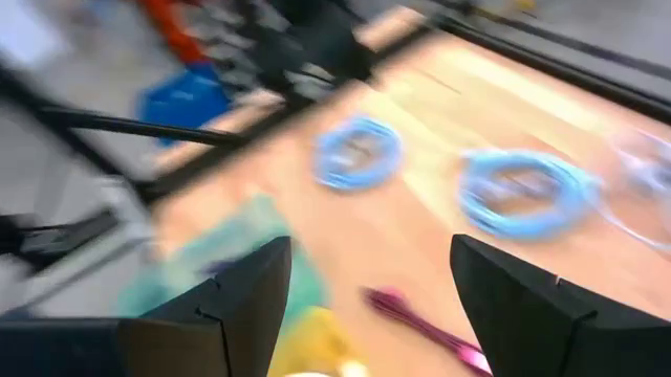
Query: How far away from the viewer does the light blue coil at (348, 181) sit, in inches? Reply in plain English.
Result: The camera is separated from the light blue coil at (348, 181) by 21.4 inches.
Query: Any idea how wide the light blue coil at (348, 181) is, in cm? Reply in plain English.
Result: To fit around the light blue coil at (348, 181), the fingers should spread 15.1 centimetres.
